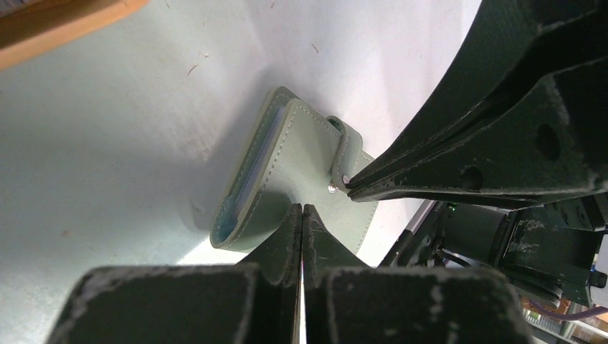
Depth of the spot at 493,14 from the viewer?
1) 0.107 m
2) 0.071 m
2

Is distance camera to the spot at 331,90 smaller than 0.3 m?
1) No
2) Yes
2

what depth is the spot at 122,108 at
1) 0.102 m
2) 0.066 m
1

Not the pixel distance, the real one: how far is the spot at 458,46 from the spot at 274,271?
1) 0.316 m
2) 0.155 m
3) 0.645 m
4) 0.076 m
1

